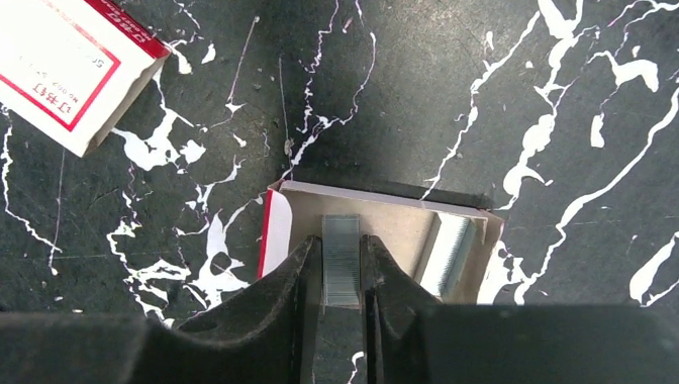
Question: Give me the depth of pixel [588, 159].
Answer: Seen from the camera, pixel [588, 159] lies at a depth of 14.0cm.

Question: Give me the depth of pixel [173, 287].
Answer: Seen from the camera, pixel [173, 287] lies at a depth of 16.1cm.

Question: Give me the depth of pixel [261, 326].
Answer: Seen from the camera, pixel [261, 326] lies at a depth of 7.2cm.

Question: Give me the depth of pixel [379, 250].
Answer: Seen from the camera, pixel [379, 250] lies at a depth of 12.6cm.

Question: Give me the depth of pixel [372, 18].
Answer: Seen from the camera, pixel [372, 18] lies at a depth of 12.4cm.

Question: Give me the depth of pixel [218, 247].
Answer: Seen from the camera, pixel [218, 247] lies at a depth of 15.4cm.

